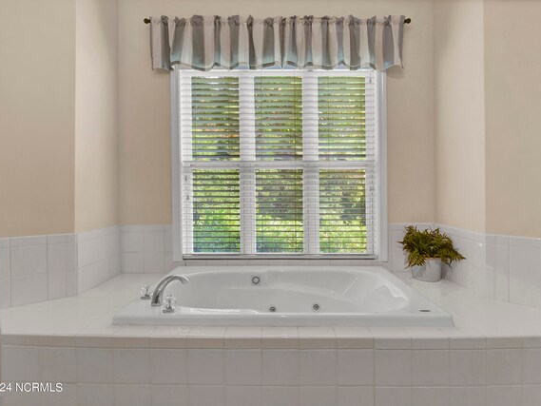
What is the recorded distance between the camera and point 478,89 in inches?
77.3

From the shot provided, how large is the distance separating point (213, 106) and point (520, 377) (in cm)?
234

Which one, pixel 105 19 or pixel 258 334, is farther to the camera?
pixel 105 19

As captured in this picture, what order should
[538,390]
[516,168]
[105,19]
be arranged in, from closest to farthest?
[538,390] < [516,168] < [105,19]

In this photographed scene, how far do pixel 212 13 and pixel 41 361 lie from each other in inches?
92.6

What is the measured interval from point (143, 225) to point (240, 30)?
1.56 meters

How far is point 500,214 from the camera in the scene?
1.88 metres

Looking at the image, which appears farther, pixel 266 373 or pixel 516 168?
pixel 516 168

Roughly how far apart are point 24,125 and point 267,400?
1830mm

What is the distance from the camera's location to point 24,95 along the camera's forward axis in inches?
76.5

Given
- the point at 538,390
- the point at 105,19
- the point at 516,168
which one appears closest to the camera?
the point at 538,390

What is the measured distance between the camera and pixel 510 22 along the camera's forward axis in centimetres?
184

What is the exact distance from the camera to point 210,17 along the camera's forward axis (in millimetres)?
2551

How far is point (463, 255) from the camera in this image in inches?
86.1

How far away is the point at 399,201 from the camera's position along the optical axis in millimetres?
2587

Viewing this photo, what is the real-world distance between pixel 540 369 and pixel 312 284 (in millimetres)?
1312

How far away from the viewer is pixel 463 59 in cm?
213

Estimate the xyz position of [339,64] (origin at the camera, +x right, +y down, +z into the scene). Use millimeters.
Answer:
(493, -984, 2535)

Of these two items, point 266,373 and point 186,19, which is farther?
point 186,19

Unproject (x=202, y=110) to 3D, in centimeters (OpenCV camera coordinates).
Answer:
(-49, -67, 264)

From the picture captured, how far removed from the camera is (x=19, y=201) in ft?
6.36

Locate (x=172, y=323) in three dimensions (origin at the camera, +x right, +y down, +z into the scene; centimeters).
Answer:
(-42, 52, 155)

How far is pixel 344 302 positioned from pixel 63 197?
5.94 ft
